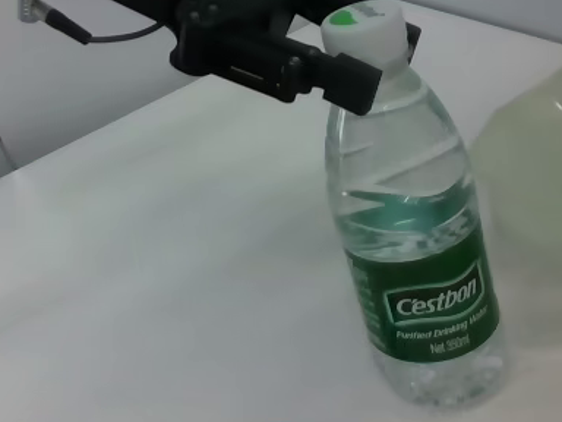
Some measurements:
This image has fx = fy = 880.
Camera distance of the point at column 388, row 264?
=> 36.5cm
Need the farther of the point at column 169, row 284 and the point at column 12, row 153 from the camera.
=> The point at column 12, row 153
Work out how far the point at column 302, row 236 is from the camera's viewpoint.
=> 56.0cm
Which is the closer of the two, the point at column 433, row 173 or the point at column 262, row 180?
=> The point at column 433, row 173
The point at column 214, row 328 from the point at column 12, row 153, distance?
=> 41.9cm
Can you tell how far the point at column 214, row 328 is from the camera?
=> 50.7cm
